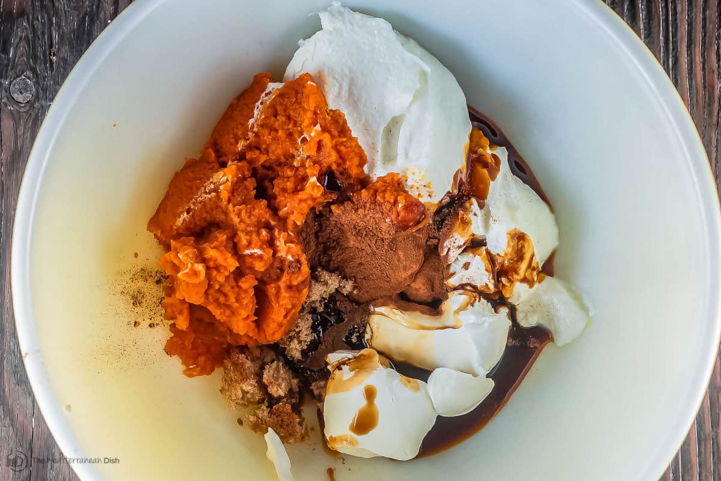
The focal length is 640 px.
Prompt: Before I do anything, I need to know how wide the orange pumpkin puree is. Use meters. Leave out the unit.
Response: 0.081

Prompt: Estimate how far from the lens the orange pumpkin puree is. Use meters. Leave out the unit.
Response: 0.221

